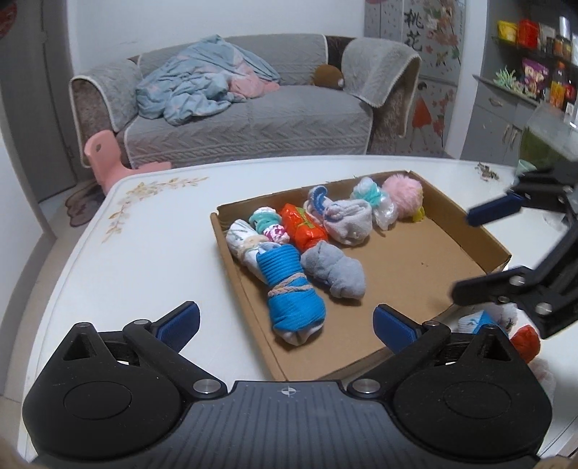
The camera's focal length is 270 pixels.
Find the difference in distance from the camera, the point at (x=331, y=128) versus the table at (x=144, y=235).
785 mm.

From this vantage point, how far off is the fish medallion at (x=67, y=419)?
Not in this picture.

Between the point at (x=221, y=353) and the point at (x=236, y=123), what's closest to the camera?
The point at (x=221, y=353).

